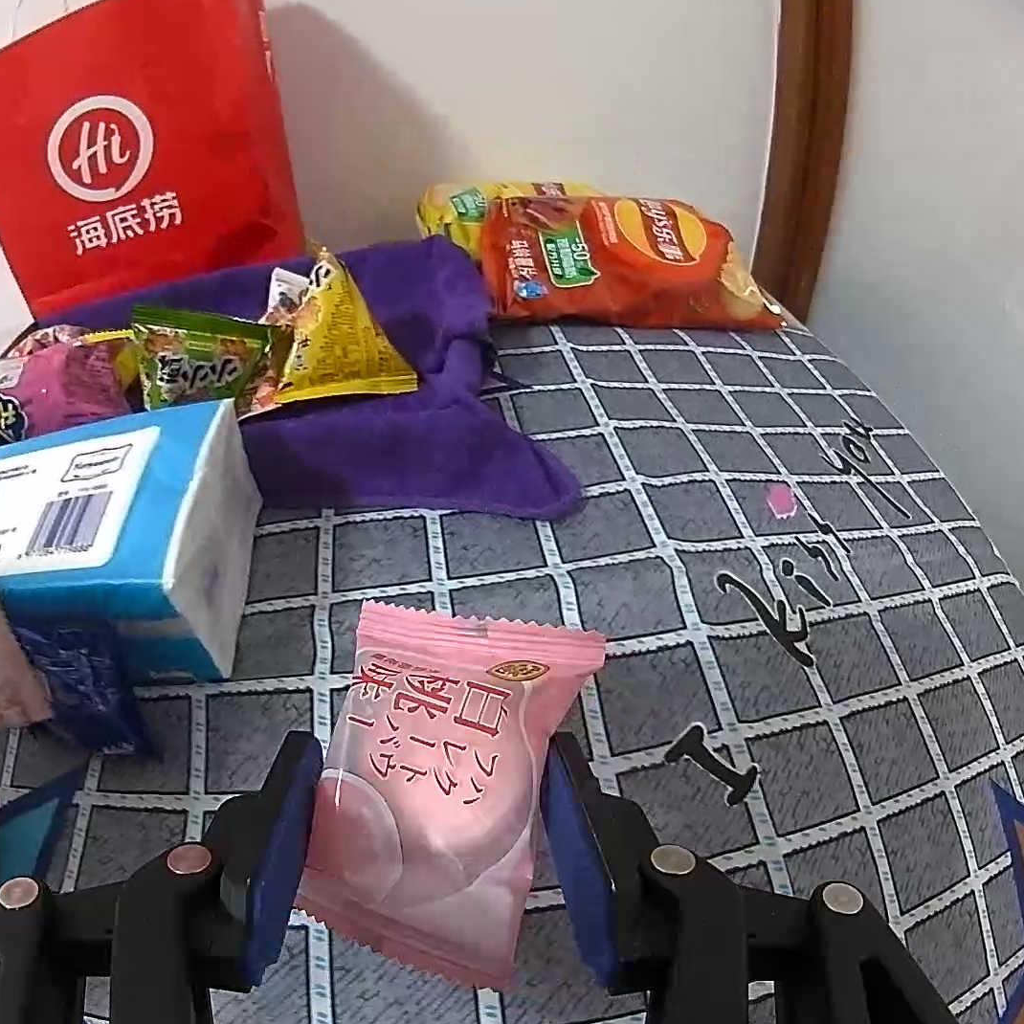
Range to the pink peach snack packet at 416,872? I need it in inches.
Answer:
4 in
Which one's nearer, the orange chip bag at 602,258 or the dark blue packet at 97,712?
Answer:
the dark blue packet
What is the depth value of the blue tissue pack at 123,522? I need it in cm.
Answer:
16 cm
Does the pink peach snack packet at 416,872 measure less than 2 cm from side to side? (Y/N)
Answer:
N
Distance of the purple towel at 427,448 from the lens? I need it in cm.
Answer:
22 cm
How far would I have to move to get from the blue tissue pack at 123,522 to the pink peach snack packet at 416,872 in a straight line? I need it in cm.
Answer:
13 cm
